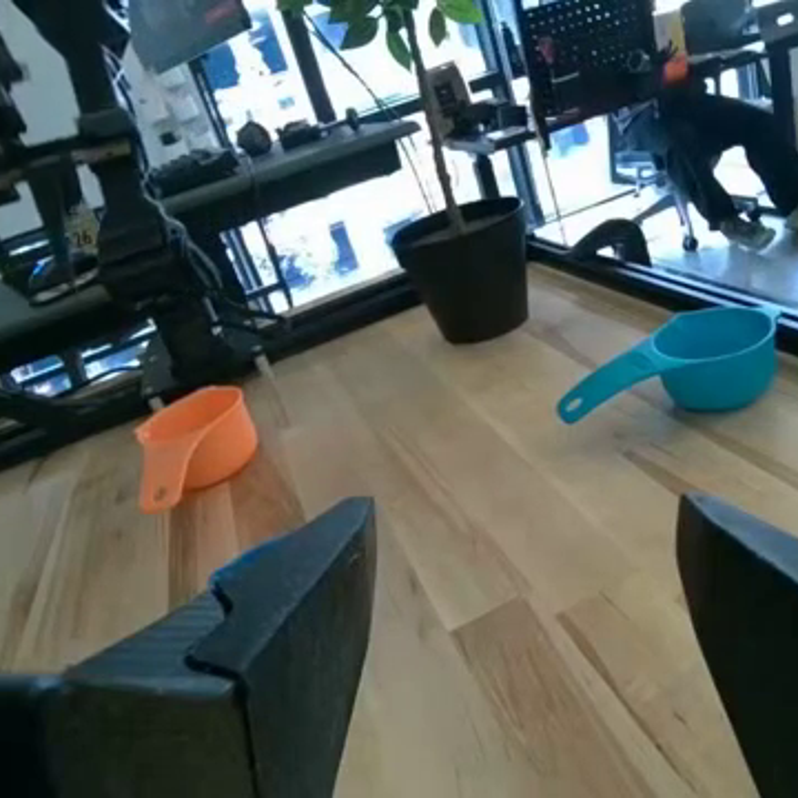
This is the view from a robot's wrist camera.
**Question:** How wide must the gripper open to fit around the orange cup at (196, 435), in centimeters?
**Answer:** The span of the orange cup at (196, 435) from edge to edge is 8.1 cm.

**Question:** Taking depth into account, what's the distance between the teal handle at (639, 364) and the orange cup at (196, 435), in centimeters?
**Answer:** In the real scene, the teal handle at (639, 364) and the orange cup at (196, 435) are separated by 30.8 cm, point to point.

